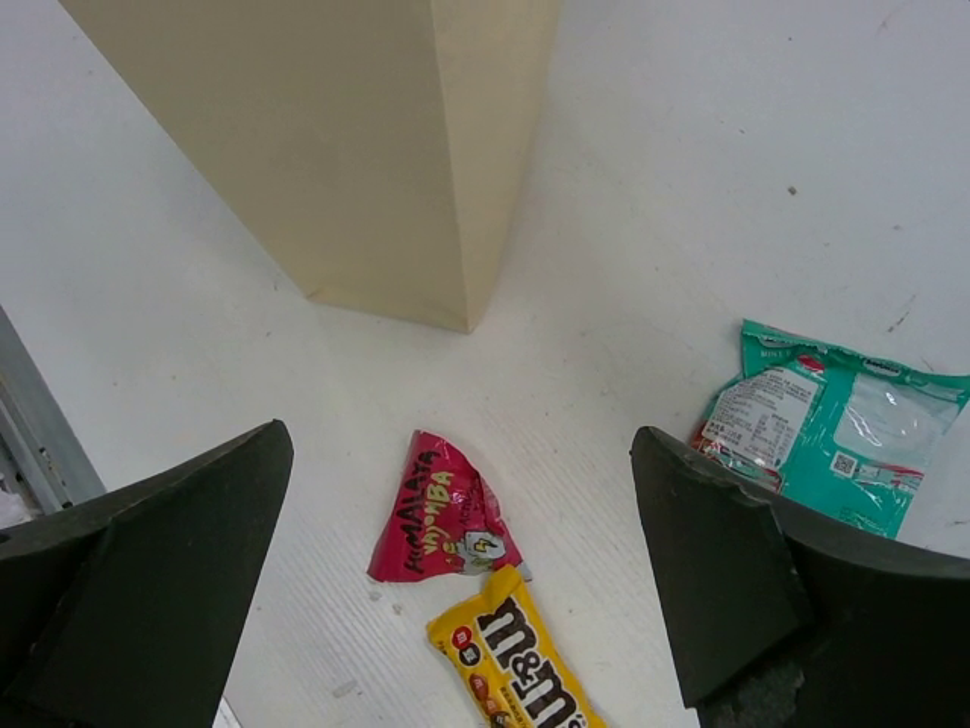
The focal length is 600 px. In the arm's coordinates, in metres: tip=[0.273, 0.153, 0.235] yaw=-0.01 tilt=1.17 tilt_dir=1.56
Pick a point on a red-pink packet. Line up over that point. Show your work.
Red-pink packet: pixel (446, 527)
Spot straight below the gripper: (471, 497)
Gap right in the picture ≈ -0.014 m
Gap up in the picture ≈ -0.016 m
Picture right, in the arm's axes = (cos(yaw), sin(yaw)) = (cos(-0.01), sin(-0.01)) = (1.000, -0.010)
Picture up, in the arm's axes = (-sin(yaw), cos(yaw)) = (0.010, 1.000)
Move = gap right × picture right + gap up × picture up = -0.014 × (1.000, -0.010) + (-0.016) × (0.010, 1.000) = (-0.014, -0.016) m
Goal = tip + move = (0.273, 0.153) + (-0.014, -0.016) = (0.259, 0.137) m
Distance to move = √((-0.014)² + (-0.016)²) = 0.021 m
Lined up already (within 0.02 m)? 0.021 ≥ 0.02, so no
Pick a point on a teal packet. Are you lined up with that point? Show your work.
Teal packet: pixel (837, 428)
Spot straight below the gripper: (471, 497)
Gap right in the picture ≈ 0.214 m
Gap up in the picture ≈ 0.041 m
Picture right, in the arm's axes = (cos(yaw), sin(yaw)) = (cos(-0.01), sin(-0.01)) = (1.000, -0.010)
Picture up, in the arm's axes = (-sin(yaw), cos(yaw)) = (0.010, 1.000)
Move = gap right × picture right + gap up × picture up = 0.214 × (1.000, -0.010) + 0.041 × (0.010, 1.000) = (0.214, 0.039) m
Goal = tip + move = (0.273, 0.153) + (0.214, 0.039) = (0.487, 0.192) m
Distance to move = √(0.214² + 0.039²) = 0.218 m
Lined up (within 0.02 m)? 0.218 ≥ 0.02, so no
